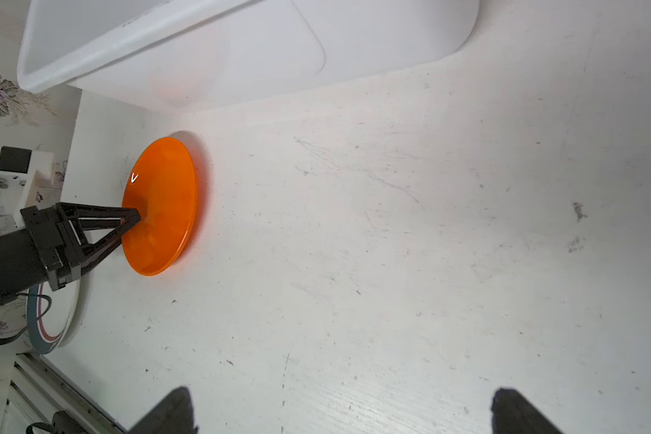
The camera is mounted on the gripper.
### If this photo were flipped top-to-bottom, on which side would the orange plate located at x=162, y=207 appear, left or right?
left

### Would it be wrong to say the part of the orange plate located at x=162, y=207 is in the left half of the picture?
no

